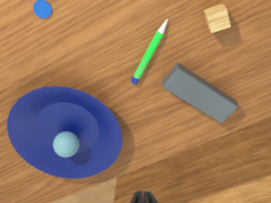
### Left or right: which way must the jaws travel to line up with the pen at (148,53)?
right

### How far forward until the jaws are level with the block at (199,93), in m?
~0.271 m

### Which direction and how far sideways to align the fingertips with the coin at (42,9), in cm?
left: 11.1 cm

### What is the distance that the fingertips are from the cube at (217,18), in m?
~0.279 m

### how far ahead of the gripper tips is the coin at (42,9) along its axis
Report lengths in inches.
~11.7 in

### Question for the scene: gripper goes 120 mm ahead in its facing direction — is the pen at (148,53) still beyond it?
yes

